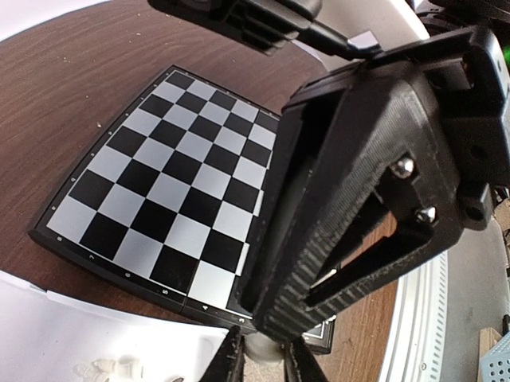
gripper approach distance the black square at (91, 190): 5 in
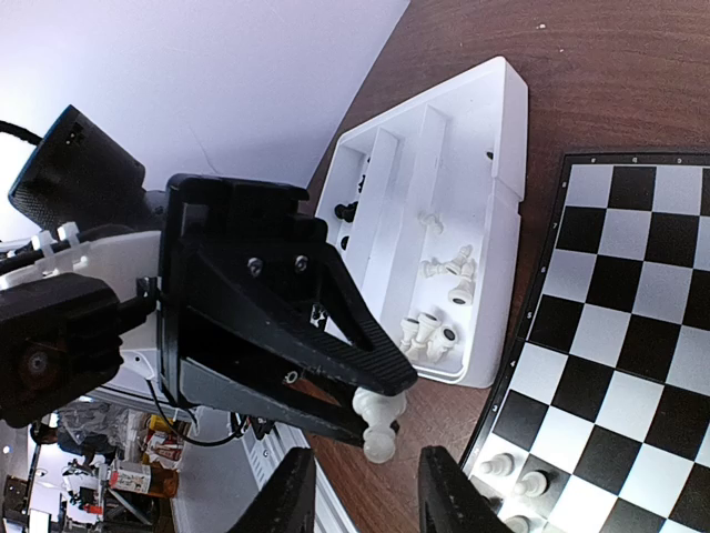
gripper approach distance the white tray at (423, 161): 12 in
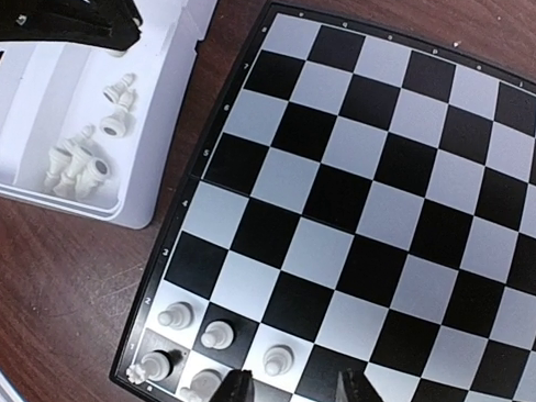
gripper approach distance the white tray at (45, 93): 7 in
